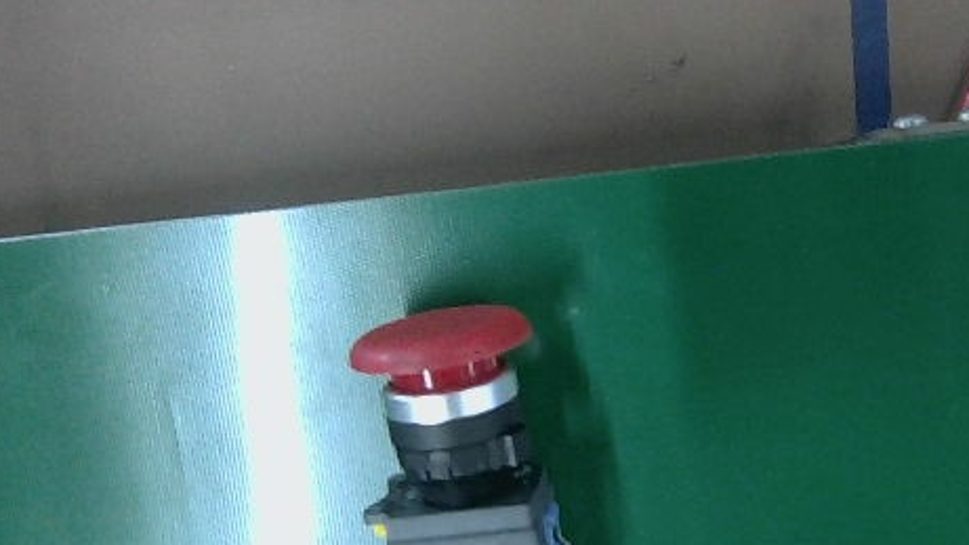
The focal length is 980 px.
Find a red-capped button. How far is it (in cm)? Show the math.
Location: (444, 348)
Opposite edges: (349, 362), (527, 339)
Apparent span = sqrt((527 - 349)^2 + (362 - 339)^2) = 179 px
Actual span: about 3.8 cm
Distance from the camera = focal length * actual span / apparent span = 980 * 3.8 / 179 = 20.8 cm
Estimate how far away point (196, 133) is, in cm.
29.9
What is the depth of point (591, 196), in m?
0.223
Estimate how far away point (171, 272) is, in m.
0.232
